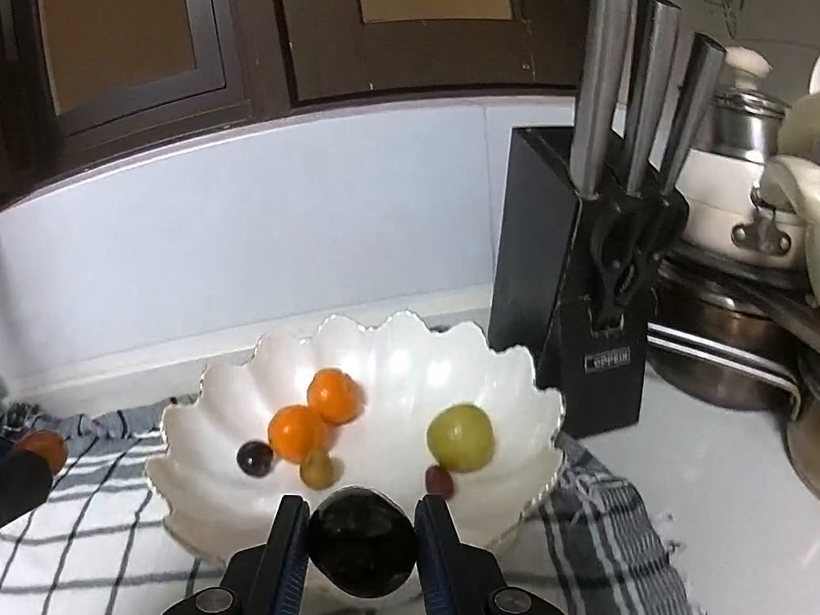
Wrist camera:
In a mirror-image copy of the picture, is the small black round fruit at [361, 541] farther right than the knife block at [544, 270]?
Yes
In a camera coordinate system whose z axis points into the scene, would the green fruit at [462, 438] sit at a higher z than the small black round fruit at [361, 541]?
Yes
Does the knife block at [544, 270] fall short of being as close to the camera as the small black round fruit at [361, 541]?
Yes
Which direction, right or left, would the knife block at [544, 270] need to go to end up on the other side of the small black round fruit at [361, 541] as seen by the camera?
Left
